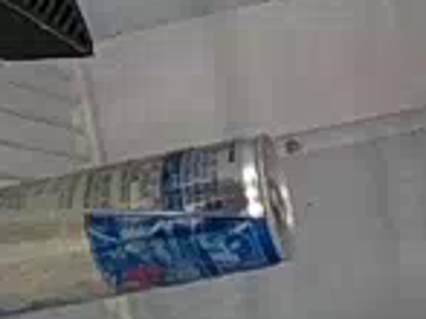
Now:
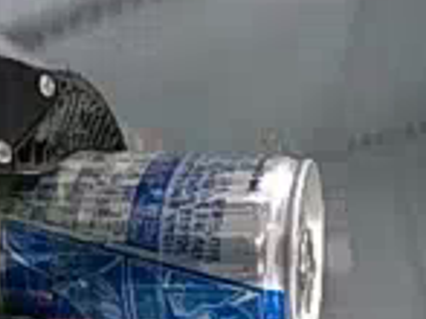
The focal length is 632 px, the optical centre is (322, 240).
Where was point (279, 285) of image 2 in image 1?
moved
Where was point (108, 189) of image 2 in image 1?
moved
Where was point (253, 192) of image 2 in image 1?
moved
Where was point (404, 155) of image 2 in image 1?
out of view
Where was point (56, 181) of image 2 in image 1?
moved
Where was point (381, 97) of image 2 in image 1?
out of view
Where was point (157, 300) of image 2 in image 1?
moved
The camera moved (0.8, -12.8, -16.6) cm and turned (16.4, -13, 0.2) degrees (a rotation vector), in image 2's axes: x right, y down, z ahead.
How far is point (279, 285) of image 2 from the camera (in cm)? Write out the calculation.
In image 1: it moved, so can't triangulate
Depth: about 13.9 cm
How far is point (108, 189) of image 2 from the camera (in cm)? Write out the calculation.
In image 1: it moved, so can't triangulate
Depth: about 14.8 cm
